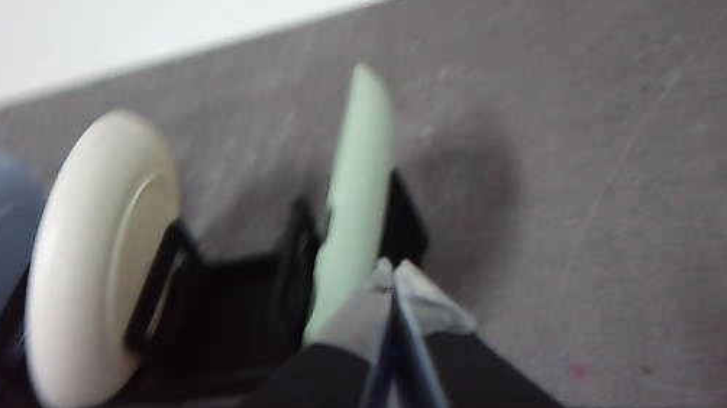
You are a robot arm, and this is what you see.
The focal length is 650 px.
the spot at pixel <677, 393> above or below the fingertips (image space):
below
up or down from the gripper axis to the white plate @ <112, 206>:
down
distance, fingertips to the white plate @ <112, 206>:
0.291 metres
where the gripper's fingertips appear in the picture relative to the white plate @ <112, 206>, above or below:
below
